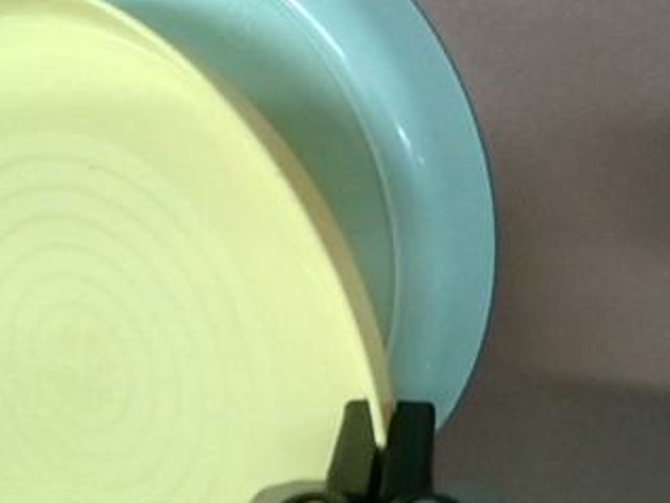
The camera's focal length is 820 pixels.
**Question:** What's the distance between the spot at pixel (244, 11) and the spot at pixel (563, 102)?
A: 3.6 cm
B: 15.4 cm
C: 7.4 cm
**Answer:** C

**Question:** What's the distance between the spot at pixel (504, 51) and the spot at pixel (91, 5)?
A: 8.4 cm
B: 4.8 cm
**Answer:** A

**Question:** What's the distance between the spot at pixel (578, 142) and the spot at pixel (212, 263)?
A: 34.0 cm
B: 16.8 cm
C: 4.1 cm
D: 8.3 cm
**Answer:** D

**Question:** which is deeper the spot at pixel (91, 5) or the spot at pixel (199, 39)
A: the spot at pixel (91, 5)
B: the spot at pixel (199, 39)
**Answer:** B

**Question:** Could you estimate how far the spot at pixel (212, 263) is from the camera?
A: 144.5 cm
B: 36.3 cm
C: 72.4 cm
D: 18.2 cm
**Answer:** D

